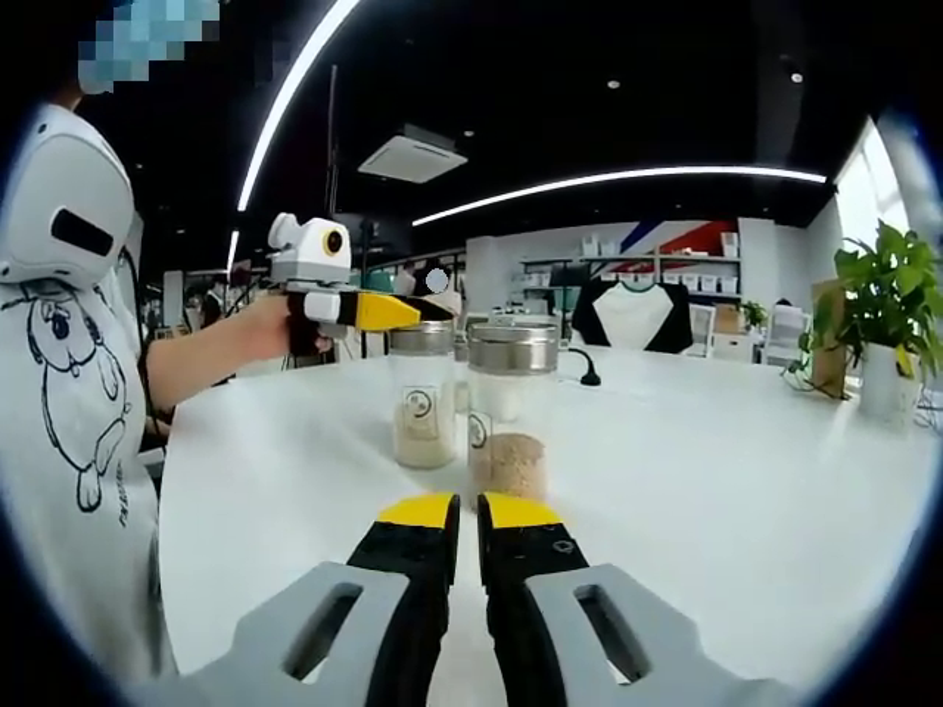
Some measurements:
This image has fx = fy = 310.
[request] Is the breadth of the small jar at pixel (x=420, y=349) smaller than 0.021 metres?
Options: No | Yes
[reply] No
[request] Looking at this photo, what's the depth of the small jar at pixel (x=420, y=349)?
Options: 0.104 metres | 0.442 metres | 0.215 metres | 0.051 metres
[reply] 0.215 metres
